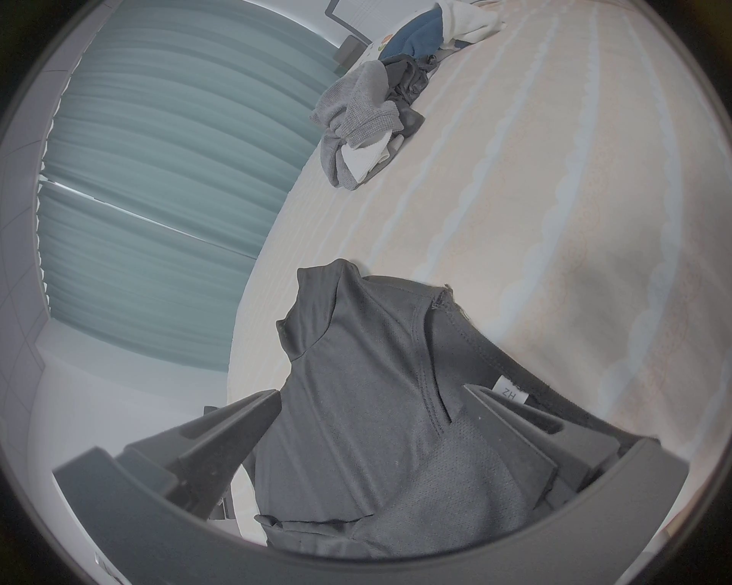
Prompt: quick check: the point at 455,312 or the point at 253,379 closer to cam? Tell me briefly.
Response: Looks like the point at 455,312.

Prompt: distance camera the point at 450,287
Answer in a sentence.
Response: The camera is 14.4 cm from the point at 450,287.

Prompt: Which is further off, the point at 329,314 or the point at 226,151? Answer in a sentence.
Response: The point at 226,151 is deeper.

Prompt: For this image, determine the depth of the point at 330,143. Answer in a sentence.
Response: The point at 330,143 sits about 32.1 cm away.

